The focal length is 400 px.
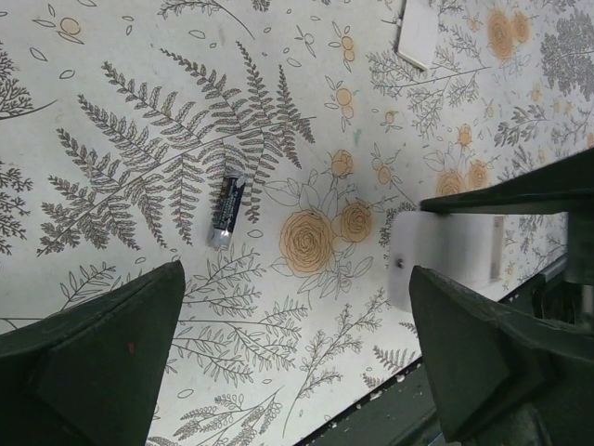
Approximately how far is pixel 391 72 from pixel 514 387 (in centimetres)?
25.4

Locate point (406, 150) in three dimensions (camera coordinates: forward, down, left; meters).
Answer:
(0.294, -0.053, -0.081)

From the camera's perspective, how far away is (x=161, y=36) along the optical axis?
0.20 metres

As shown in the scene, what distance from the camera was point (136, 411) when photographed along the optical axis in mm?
109

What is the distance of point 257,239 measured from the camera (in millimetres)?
225

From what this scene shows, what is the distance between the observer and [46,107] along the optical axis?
0.17 metres

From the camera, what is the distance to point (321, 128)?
0.25m

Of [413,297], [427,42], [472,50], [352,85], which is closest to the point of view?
[413,297]

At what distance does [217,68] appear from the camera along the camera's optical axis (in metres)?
0.21

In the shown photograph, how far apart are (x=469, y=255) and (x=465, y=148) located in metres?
0.15

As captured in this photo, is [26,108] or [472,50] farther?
[472,50]

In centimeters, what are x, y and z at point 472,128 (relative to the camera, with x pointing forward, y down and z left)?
(34.2, -8.1, -15.2)

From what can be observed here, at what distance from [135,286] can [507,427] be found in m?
0.10

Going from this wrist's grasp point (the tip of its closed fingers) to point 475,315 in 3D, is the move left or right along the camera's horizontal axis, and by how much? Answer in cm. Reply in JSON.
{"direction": "right", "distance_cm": 4.3}

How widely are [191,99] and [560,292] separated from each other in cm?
40.7

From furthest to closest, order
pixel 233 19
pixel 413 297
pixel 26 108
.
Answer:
pixel 233 19, pixel 26 108, pixel 413 297

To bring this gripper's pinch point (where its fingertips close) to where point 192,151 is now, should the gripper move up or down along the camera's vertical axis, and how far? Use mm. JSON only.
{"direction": "up", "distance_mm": 57}

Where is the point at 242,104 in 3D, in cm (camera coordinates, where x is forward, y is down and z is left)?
(22.2, -6.5, 3.0)

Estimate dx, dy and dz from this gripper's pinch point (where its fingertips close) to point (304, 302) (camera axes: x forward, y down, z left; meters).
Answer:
(0.093, 0.028, -0.005)

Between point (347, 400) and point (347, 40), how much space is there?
0.779 feet

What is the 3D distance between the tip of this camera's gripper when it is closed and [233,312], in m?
0.08

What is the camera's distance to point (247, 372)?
8.66 inches

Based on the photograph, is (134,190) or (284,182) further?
(284,182)

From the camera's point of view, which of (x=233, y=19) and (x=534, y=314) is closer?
(x=233, y=19)

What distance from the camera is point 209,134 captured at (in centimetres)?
21.1

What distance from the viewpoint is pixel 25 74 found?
167 mm

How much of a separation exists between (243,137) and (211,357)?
119 millimetres
